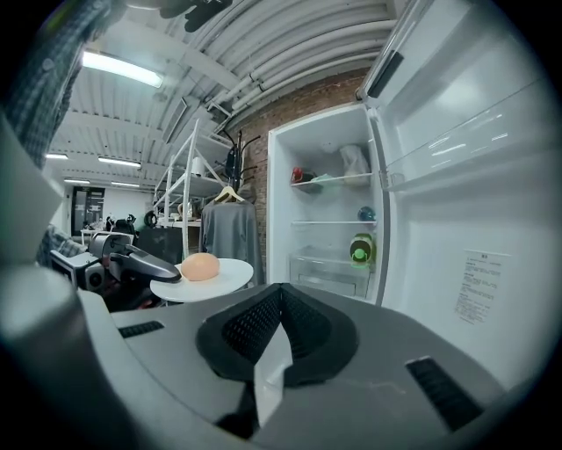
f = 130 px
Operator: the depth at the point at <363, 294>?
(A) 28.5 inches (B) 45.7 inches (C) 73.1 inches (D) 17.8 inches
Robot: (D)
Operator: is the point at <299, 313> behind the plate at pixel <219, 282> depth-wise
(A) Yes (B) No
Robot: (B)
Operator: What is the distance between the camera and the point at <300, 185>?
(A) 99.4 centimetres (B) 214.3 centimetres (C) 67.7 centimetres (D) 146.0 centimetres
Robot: (C)
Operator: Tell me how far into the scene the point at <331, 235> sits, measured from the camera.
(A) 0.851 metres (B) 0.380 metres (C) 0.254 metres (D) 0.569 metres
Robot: (A)
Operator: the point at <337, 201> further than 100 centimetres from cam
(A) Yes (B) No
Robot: (B)
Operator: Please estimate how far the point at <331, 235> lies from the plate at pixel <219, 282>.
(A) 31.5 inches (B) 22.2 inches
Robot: (A)
